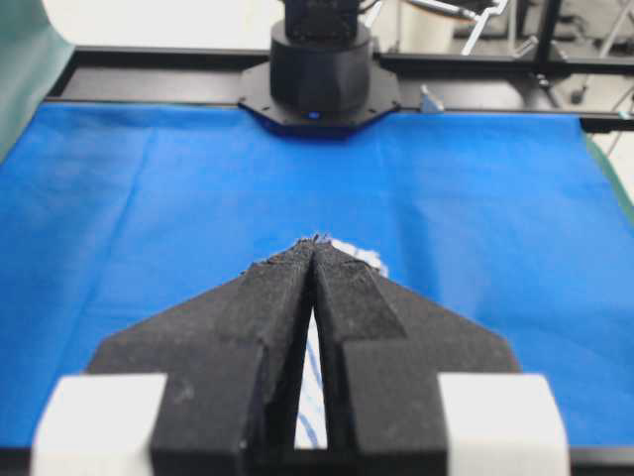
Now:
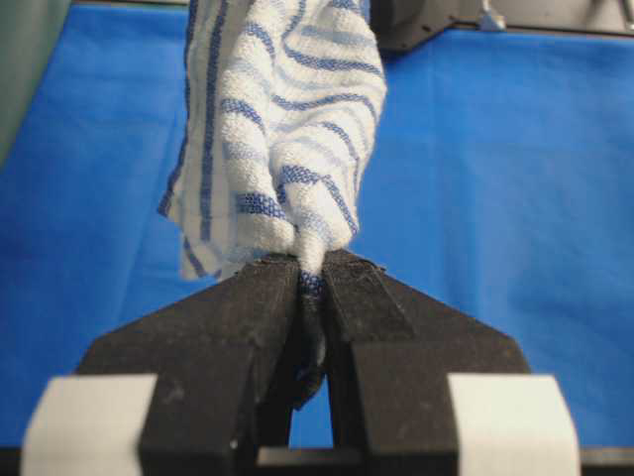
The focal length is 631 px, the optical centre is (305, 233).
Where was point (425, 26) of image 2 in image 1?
[370, 109]
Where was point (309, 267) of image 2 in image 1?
moved
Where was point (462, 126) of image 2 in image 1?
[412, 183]
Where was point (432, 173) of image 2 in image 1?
[387, 219]
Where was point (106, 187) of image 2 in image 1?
[60, 242]
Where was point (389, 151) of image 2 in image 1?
[344, 204]
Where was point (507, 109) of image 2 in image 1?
[454, 170]
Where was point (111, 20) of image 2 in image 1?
[77, 117]
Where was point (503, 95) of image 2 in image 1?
[449, 160]
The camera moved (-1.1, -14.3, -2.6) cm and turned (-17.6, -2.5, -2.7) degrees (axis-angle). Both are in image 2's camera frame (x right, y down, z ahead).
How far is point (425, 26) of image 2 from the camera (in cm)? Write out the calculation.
Same point in image 1: (370, 109)
Lens distortion: small
Corrected for the turn = (370, 109) rotated by (17.6, 2.5, 2.7) degrees = (419, -110)
Parallax in y = -110 - 26 = -136 px
Pixels from centre = -110 - 233 = -343 px
Depth = (focal length * move down - pixels from centre * move ahead) / parallax = (631 * (-14.3) - (-343) * (-2.6)) / (-136) = (-9023.3 - 891.8) / (-136) = -9915.1 / (-136) = 72.9 cm
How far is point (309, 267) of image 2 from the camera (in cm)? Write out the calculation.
Same point in image 1: it moved, so can't triangulate
Estimated depth: about 13.4 cm
